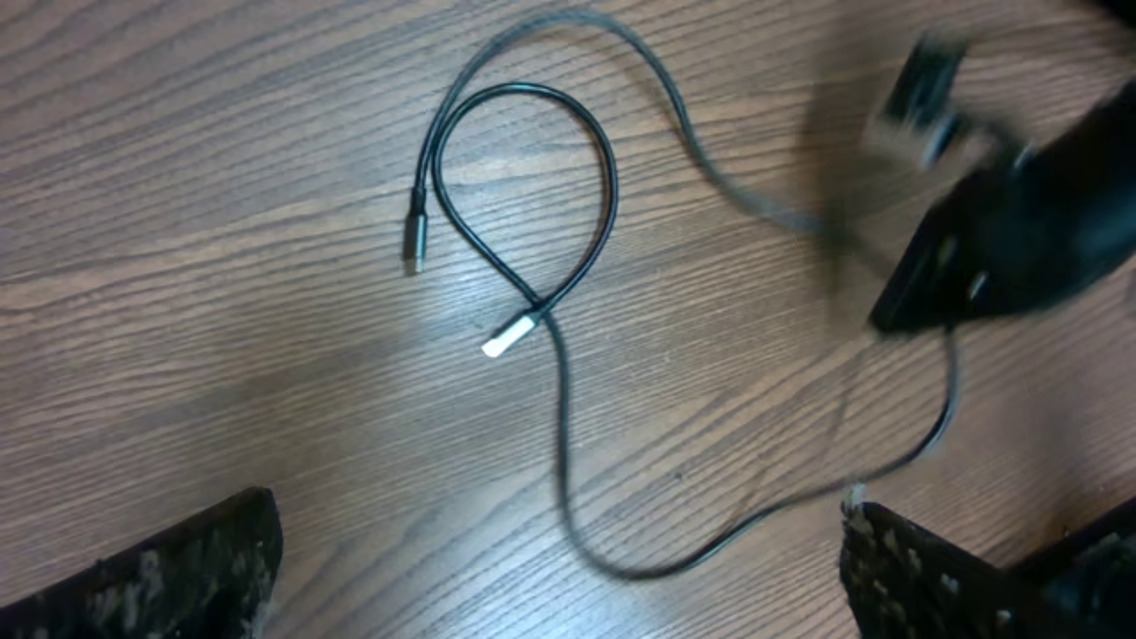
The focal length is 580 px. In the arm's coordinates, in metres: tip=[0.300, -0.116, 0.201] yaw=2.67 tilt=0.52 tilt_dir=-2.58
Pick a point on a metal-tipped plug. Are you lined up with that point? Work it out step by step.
Metal-tipped plug: pixel (522, 325)
Spot straight below the gripper: (454, 377)
Offset right in the picture: about 0.035 m
Offset up in the picture: about 0.027 m
Picture right, in the arm's axes = (cos(yaw), sin(yaw)) = (cos(2.67), sin(2.67)) = (-0.891, 0.454)
Picture up, in the arm's axes = (-sin(yaw), cos(yaw)) = (-0.454, -0.891)
Move = offset right * picture right + offset up * picture up = 0.035 * (-0.891, 0.454) + 0.027 * (-0.454, -0.891) = (-0.043, -0.008) m
Goal = tip + move = (0.300, -0.116) + (-0.043, -0.008) = (0.257, -0.124) m
Length of the move = sqrt((-0.043)^2 + (-0.008)^2) = 0.044 m
Lined up (within 0.02 m)? 0.044 >= 0.02, so no
